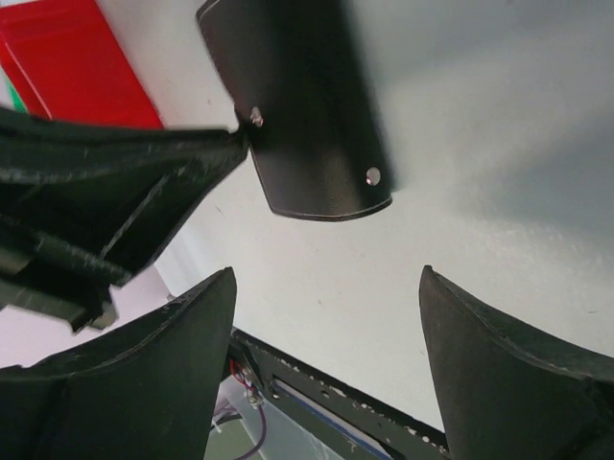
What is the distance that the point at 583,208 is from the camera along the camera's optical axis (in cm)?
12.2

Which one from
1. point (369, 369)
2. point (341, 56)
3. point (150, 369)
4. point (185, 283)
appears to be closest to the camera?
point (150, 369)

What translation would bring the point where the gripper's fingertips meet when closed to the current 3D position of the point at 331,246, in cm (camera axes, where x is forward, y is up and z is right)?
(10.5, 0.7, 0.8)

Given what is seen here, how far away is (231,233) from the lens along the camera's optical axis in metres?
0.385

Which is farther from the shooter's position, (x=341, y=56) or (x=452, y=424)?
(x=341, y=56)

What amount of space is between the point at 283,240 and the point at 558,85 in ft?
0.710

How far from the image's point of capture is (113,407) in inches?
2.61

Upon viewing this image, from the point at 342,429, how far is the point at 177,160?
334 millimetres

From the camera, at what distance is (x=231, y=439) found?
0.717 m

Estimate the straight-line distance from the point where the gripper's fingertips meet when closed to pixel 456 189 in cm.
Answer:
6.1

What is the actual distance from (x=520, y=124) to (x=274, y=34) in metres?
0.095

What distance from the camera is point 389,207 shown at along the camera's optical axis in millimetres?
194

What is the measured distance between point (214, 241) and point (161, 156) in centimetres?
26.7

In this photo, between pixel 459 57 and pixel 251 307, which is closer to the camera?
pixel 459 57

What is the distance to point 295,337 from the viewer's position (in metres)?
0.393

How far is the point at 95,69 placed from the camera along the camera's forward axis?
1.168ft

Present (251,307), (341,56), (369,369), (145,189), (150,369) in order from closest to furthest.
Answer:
1. (150,369)
2. (341,56)
3. (145,189)
4. (369,369)
5. (251,307)

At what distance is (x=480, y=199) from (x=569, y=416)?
0.107 m

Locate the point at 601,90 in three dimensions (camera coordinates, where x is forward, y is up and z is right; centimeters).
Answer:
(10.4, 3.7, 7.7)

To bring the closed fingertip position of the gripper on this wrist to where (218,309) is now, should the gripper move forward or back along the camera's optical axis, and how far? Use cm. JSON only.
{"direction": "back", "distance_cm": 2.4}

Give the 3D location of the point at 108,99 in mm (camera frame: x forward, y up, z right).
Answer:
(358, 111, -167)

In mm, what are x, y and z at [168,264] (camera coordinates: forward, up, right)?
(720, -60, -236)

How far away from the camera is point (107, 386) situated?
6.4 cm

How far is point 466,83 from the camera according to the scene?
13.3 cm

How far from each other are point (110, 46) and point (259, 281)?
0.799ft

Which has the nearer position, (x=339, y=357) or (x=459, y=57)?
(x=459, y=57)

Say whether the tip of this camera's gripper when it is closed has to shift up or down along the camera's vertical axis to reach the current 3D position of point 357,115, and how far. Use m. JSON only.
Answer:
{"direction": "up", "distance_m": 0.063}
